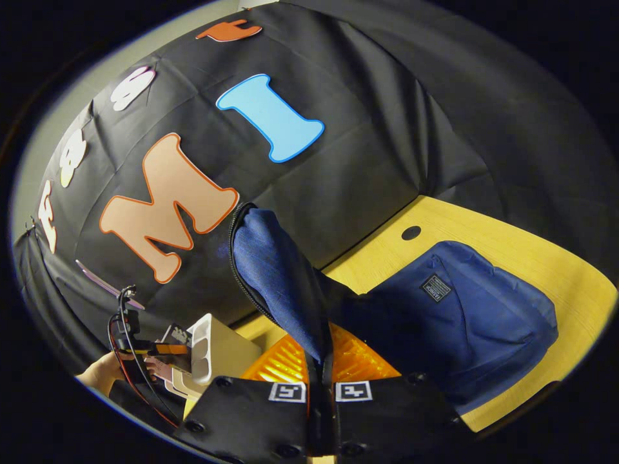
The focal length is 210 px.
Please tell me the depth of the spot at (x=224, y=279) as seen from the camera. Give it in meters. Maybe 0.548 m.
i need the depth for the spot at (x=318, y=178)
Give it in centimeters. Approximately 49.6 cm.
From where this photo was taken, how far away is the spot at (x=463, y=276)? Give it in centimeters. 25.6 cm from the camera.
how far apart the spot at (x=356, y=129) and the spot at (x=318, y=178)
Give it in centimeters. Roughly 18.1 cm.
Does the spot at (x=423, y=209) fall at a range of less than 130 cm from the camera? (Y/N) Y
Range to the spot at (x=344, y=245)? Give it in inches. About 23.6 in from the camera.
